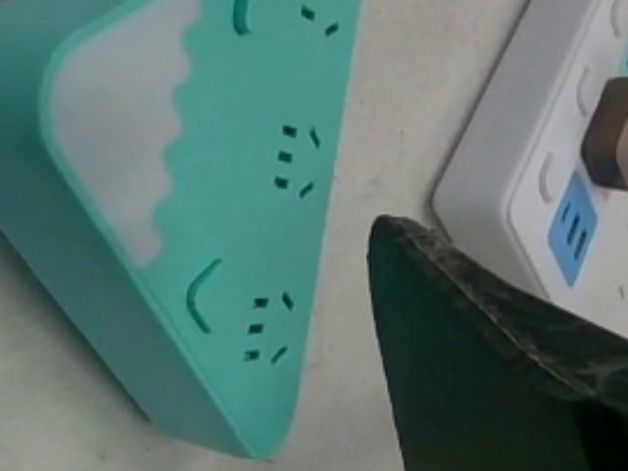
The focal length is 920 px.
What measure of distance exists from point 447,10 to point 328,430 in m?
0.154

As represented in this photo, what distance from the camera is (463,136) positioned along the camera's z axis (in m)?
0.353

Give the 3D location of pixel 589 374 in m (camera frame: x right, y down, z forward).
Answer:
(0.024, 0.012, 0.088)

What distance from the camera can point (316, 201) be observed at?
242 millimetres

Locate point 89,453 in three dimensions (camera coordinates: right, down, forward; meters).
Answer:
(-0.057, 0.055, 0.233)

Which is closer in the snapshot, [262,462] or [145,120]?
[145,120]

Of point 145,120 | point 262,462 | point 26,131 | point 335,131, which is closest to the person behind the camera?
point 26,131

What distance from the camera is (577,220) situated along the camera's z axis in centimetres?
37.3

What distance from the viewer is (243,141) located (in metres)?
0.204

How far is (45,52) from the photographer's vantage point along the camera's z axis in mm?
148

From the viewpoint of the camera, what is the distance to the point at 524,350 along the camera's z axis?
0.309 ft

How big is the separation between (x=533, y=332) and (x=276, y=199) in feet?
0.420

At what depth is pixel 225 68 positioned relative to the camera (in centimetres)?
19.4

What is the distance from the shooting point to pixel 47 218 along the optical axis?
16.9 cm

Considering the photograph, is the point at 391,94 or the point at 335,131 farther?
the point at 391,94

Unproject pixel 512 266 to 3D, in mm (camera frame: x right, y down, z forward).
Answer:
(70, 10, 347)

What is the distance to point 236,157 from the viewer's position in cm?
20.3

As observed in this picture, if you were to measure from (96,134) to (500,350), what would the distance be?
0.299ft

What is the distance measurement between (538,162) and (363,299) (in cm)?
8.1

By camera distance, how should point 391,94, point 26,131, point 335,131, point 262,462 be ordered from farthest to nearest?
point 391,94 > point 262,462 > point 335,131 > point 26,131

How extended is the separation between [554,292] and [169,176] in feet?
0.721

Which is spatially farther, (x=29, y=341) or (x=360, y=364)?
(x=360, y=364)

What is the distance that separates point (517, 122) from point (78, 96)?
222 millimetres
